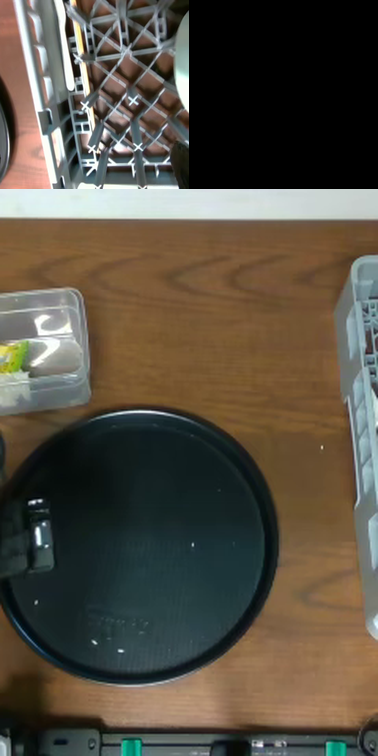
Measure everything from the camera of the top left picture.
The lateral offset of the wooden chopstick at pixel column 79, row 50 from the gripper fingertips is 0.3 inches to the left.
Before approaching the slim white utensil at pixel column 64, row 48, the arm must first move 1.2 inches to the left and 1.0 inches up.
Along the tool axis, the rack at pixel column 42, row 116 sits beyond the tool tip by 4.0 inches.
